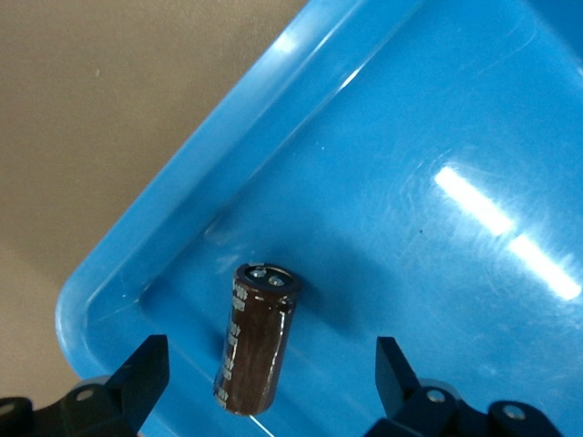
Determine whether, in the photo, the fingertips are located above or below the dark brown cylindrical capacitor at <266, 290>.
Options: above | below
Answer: below
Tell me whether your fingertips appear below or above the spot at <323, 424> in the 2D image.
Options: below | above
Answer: above
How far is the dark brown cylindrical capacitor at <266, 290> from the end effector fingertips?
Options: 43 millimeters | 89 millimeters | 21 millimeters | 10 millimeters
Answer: 43 millimeters
